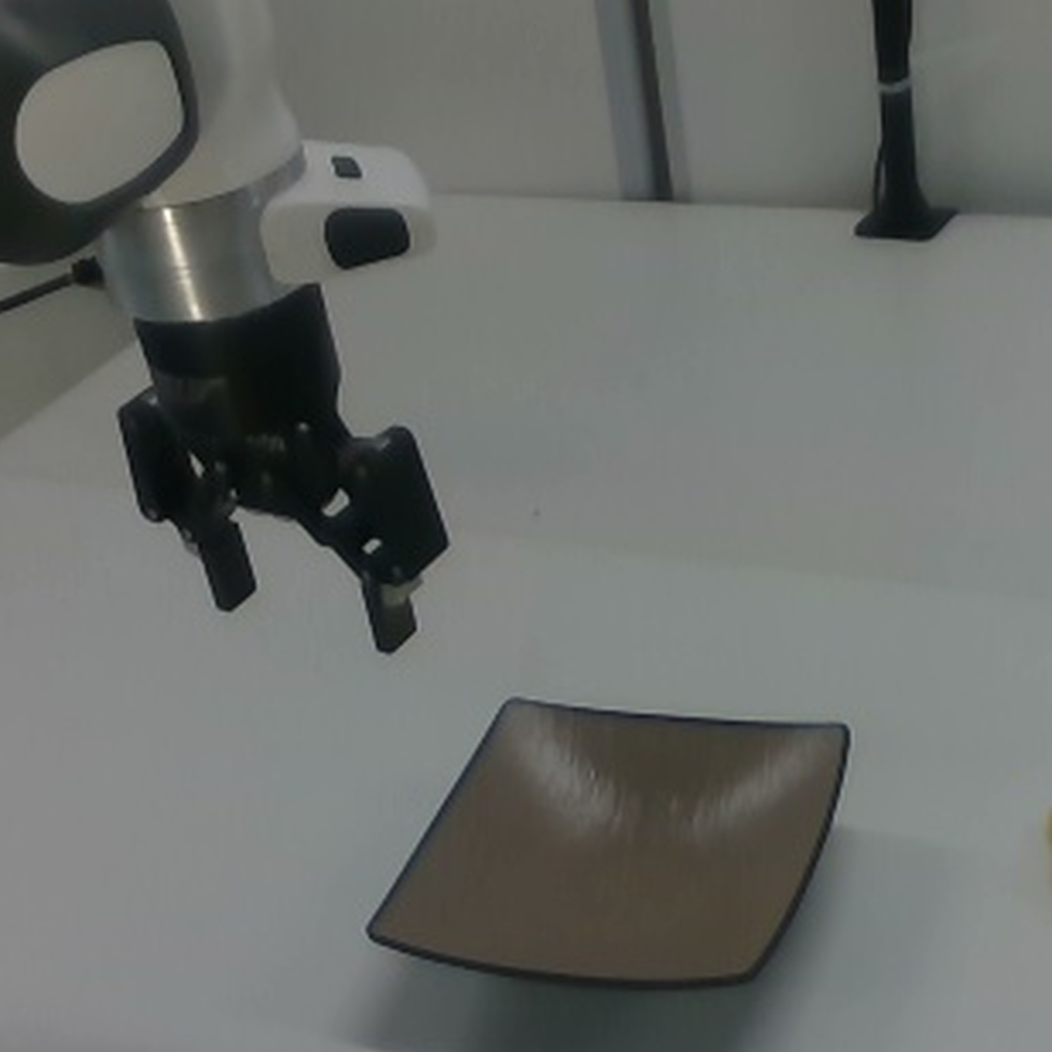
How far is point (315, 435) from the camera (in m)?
0.837
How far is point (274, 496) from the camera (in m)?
0.855
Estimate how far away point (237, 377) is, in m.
0.809
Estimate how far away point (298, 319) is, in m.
0.813
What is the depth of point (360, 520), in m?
0.864
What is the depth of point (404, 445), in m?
0.837
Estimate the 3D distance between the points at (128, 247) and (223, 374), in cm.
6.1
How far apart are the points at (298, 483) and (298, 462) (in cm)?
1.1
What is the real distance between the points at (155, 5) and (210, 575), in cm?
28.9
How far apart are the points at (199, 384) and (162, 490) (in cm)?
10.9
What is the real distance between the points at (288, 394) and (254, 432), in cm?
2.0
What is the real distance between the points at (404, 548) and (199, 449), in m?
0.105
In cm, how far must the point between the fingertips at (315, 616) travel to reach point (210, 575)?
5.1
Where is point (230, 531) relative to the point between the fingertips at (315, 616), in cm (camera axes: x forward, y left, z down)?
0.5, 3.9, -3.8
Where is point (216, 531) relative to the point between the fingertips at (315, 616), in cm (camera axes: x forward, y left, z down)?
-0.1, 4.4, -3.8
